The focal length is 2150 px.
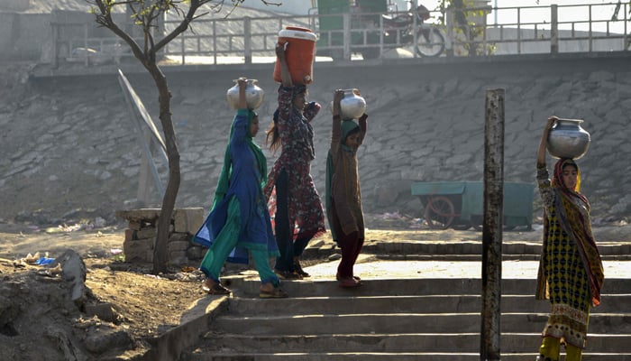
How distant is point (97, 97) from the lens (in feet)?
146

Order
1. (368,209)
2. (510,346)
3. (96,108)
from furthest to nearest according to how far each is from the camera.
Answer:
(96,108), (368,209), (510,346)

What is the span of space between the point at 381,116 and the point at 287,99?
23.9 metres

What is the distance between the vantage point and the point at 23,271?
13719mm

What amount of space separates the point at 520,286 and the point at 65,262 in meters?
3.55

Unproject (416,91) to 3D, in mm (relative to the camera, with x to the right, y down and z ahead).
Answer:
(1942, -1716, 41536)

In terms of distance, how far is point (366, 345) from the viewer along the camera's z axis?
1460 centimetres

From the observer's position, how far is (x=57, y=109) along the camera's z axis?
4408cm

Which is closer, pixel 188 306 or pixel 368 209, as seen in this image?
pixel 188 306

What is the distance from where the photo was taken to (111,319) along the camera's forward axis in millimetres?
13653

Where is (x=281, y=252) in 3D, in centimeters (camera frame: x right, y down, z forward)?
(-26, 55, 1661)

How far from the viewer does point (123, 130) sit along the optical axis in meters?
42.1

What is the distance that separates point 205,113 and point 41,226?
8.91 meters

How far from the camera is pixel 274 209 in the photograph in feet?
55.2

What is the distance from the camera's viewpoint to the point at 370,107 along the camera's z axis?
41.1 metres

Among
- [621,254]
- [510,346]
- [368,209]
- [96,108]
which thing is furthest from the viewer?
[96,108]

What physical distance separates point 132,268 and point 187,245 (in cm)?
92

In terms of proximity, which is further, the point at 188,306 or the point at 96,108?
the point at 96,108

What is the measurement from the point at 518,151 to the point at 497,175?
1002 inches

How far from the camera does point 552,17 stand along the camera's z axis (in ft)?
133

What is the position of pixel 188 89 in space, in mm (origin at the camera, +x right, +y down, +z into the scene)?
(-2616, -1871, 44396)

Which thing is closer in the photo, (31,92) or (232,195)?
(232,195)

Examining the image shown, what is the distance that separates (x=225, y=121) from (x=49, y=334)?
29.2m
